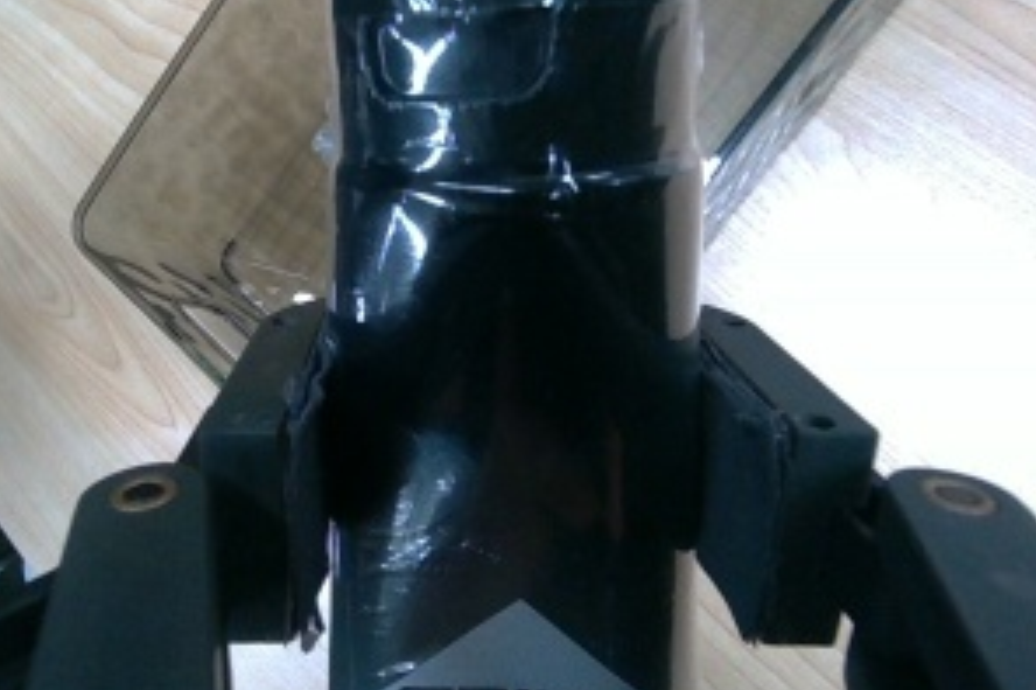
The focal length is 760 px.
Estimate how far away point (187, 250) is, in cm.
29.2
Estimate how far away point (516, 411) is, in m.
0.075
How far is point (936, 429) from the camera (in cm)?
21.9
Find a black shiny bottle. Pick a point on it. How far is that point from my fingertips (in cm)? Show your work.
Where the fingertips would meet: pixel (496, 358), depth ≈ 11.2 cm
Black shiny bottle: pixel (505, 345), depth ≈ 7.4 cm
Ahead = object depth - fingertip depth = 7.4 - 11.2 = -3.8 cm
Right of the fingertips ≈ -0.2 cm
Down from the fingertips ≈ -0.4 cm
Distance = √(ahead² + right² + down²) = √((-3.8)² + (-0.2)² + (-0.4)²) = 3.8 cm
